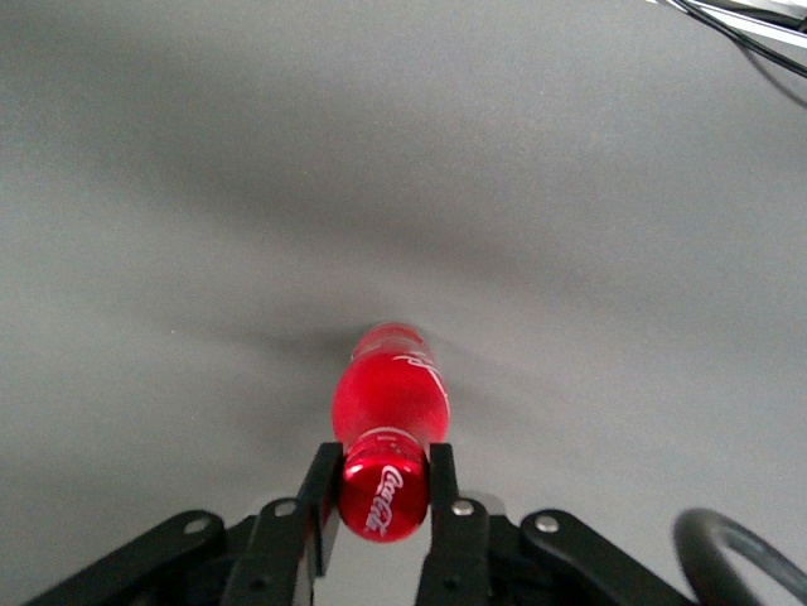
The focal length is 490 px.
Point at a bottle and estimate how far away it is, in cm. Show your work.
Location: (391, 400)
Edge pixels: (334, 433), (445, 433)
Apparent span = 445 - 334 = 111 px
True span: about 4.3 cm
Distance from the camera = focal length * true span / apparent span = 490 * 4.3 / 111 = 19.0 cm
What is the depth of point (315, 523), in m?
0.115
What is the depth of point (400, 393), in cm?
18.4
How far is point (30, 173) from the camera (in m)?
0.291
